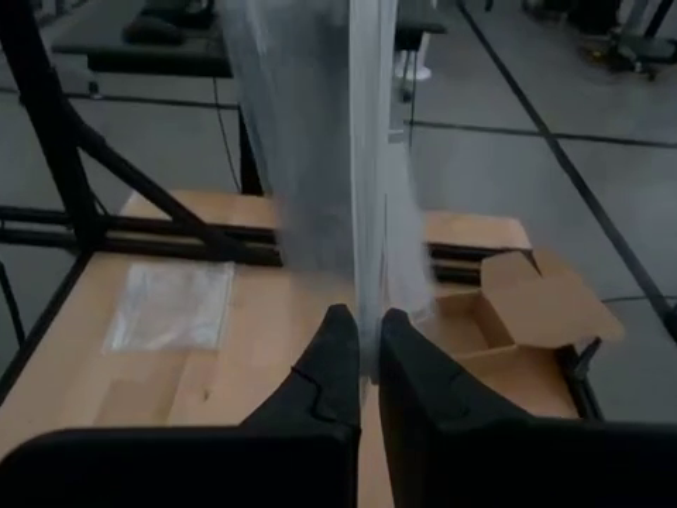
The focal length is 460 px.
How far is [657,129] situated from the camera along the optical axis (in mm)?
2829

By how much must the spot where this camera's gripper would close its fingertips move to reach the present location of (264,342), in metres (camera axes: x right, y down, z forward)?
(-0.109, 0.104, 0.522)

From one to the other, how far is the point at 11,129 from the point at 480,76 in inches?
112.24

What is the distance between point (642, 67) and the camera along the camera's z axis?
3424 mm

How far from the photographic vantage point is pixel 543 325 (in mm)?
616

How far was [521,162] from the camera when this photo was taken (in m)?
2.414

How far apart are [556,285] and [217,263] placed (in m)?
0.510

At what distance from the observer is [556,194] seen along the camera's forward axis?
223.4cm

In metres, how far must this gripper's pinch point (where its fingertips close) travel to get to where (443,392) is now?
0.045

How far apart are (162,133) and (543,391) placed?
2.206 metres

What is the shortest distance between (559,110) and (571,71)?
0.763 metres

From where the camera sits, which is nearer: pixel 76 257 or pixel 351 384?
pixel 351 384

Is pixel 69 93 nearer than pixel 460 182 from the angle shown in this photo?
No

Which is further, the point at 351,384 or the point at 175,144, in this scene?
the point at 175,144

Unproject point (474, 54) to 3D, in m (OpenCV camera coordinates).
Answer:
(1.024, -1.509, 3.507)

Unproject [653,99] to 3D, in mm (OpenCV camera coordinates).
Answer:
(2119, -1039, 3162)

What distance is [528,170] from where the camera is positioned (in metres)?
2.373

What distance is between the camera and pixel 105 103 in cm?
248.7

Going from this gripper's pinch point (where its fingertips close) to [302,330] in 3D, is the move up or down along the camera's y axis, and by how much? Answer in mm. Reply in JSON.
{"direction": "down", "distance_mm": 91}

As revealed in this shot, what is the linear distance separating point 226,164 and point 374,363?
7.158 feet

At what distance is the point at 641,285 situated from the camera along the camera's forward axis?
1.812 metres

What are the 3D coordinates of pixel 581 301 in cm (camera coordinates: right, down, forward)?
(33.9, 6.6, 65.3)

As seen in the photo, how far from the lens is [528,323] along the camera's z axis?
2.038 feet

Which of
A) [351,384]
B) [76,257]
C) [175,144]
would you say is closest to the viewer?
[351,384]

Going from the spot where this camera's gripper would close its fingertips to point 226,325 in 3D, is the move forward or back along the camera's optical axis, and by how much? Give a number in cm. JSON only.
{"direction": "forward", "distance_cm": 53.6}

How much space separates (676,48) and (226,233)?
4.006 metres

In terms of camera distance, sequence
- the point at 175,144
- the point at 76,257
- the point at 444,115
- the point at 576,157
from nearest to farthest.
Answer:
the point at 76,257
the point at 175,144
the point at 576,157
the point at 444,115
